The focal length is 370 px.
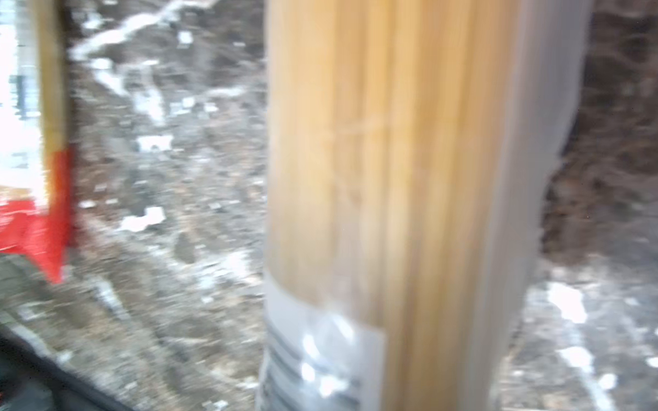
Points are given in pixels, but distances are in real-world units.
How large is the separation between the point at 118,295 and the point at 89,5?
0.486 ft

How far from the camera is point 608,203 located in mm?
102

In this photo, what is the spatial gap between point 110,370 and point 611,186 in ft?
0.985

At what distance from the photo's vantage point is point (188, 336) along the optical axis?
21.6 cm

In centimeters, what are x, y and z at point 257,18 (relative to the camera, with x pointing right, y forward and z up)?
(-2.6, 13.5, 6.5)

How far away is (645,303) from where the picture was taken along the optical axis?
10.6cm

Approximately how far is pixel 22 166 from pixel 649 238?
0.852 feet

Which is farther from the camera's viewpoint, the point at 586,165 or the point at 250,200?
the point at 250,200

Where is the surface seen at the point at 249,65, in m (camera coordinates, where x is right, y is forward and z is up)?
(-0.030, 0.143, 0.051)

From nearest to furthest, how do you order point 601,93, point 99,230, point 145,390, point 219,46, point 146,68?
point 601,93 → point 219,46 → point 146,68 → point 99,230 → point 145,390

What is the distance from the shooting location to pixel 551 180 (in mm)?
107

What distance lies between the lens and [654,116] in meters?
0.090

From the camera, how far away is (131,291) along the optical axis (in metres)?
0.228

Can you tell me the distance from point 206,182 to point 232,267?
0.039m

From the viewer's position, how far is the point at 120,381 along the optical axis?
266 millimetres

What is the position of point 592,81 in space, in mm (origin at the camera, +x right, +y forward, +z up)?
(73, 94, 32)

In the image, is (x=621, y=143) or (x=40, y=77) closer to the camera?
(x=621, y=143)

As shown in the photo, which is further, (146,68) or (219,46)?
(146,68)

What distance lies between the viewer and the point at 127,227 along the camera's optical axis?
21.0 centimetres

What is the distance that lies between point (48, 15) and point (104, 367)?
20.6 centimetres

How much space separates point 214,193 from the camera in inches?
6.82

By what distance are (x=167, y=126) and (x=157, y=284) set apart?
0.086 m

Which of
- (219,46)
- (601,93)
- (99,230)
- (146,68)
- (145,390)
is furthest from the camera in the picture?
(145,390)
